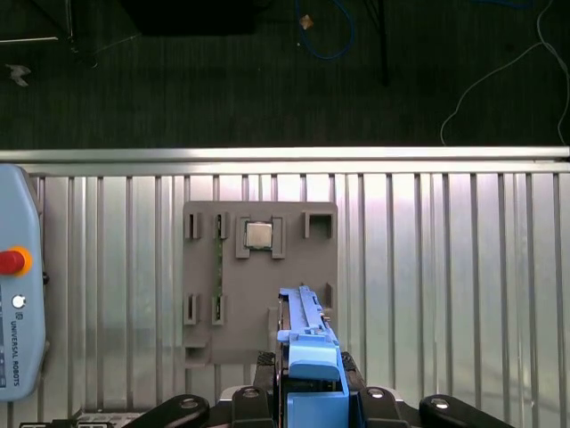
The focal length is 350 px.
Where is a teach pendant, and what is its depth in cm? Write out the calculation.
Pixel: (18, 285)
Endpoints: (22, 168), (22, 398)
Size in the image = 398 − 168 = 230 px
Real size ≈ 28.3 cm
Depth = focal length × real size / size in the image = 350 × 28.3 / 230 = 43.1 cm
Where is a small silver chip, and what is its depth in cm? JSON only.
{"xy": [259, 234], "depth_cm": 45.8}
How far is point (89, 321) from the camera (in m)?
0.471
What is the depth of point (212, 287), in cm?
46.6
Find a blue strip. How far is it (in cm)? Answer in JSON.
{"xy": [305, 334], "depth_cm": 13.7}
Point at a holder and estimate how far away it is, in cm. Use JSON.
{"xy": [259, 285], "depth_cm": 46.9}
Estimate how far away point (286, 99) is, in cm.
129.0
